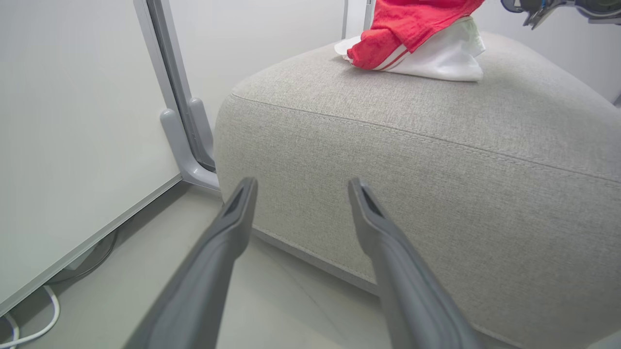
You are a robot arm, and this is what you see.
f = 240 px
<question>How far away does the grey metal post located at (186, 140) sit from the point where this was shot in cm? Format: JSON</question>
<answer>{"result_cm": 60.4}</answer>
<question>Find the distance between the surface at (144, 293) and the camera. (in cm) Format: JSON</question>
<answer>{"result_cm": 43.9}</answer>
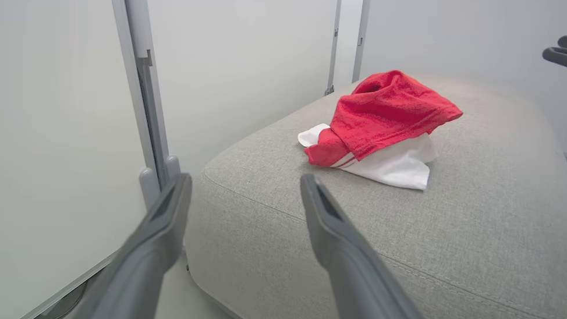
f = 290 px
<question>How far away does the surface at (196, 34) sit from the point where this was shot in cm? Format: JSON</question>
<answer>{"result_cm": 69.4}</answer>
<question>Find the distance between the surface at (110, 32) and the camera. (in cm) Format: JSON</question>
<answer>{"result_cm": 51.0}</answer>
